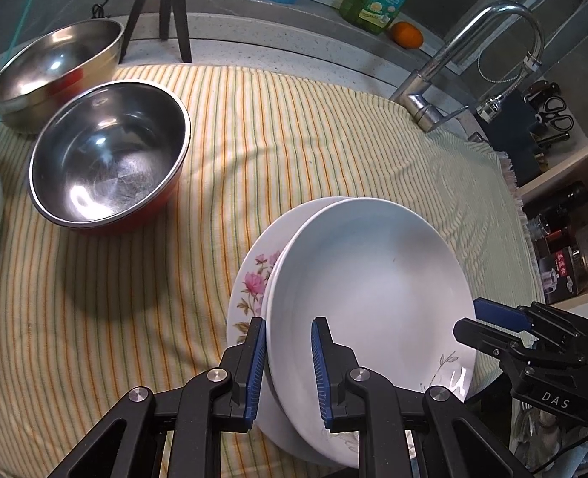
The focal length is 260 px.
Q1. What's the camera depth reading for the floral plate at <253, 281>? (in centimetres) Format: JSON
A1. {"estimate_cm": 15.2}

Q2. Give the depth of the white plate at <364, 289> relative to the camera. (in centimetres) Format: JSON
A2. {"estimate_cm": 17.7}

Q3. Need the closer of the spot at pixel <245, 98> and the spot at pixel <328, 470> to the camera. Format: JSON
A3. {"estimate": "spot at pixel <328, 470>"}

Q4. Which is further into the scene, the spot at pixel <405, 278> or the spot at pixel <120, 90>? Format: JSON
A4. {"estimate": "spot at pixel <405, 278>"}

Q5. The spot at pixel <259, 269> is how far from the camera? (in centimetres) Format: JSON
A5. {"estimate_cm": 15.6}

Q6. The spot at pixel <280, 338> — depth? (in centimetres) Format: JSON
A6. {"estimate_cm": 12.5}

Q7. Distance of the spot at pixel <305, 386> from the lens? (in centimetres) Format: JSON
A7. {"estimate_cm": 12.3}

